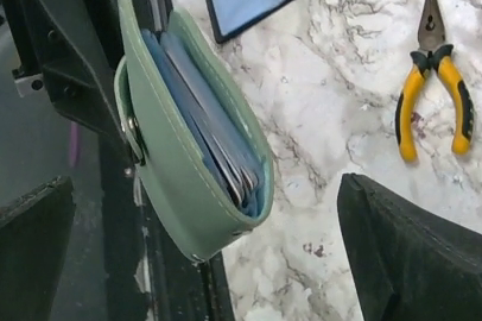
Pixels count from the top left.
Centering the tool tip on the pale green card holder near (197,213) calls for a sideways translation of 0.3 cm left.
